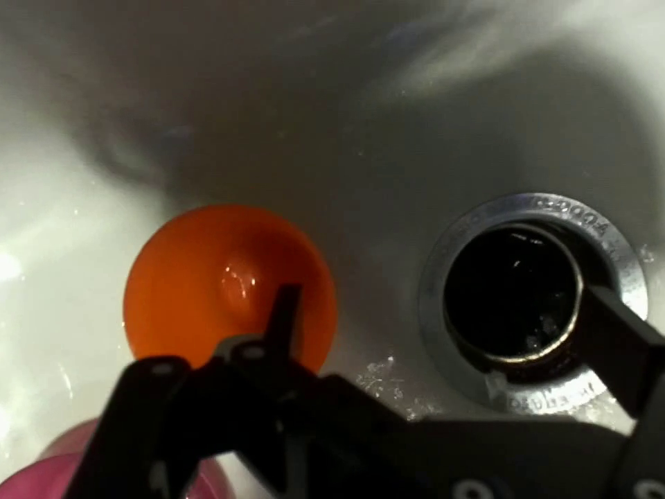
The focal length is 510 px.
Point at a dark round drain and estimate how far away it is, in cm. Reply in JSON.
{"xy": [512, 292], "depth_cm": 26.5}
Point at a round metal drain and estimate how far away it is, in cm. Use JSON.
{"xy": [561, 394], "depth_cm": 25.9}
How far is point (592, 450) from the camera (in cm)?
8.8
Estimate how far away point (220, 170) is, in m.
0.265
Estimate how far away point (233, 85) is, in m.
0.261
